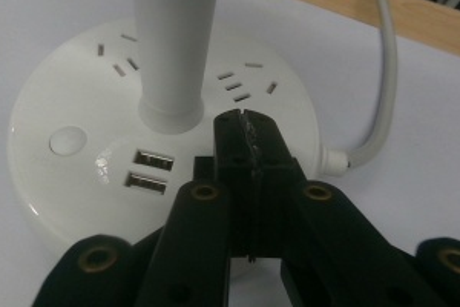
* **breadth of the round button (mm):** 12
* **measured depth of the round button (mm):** 113
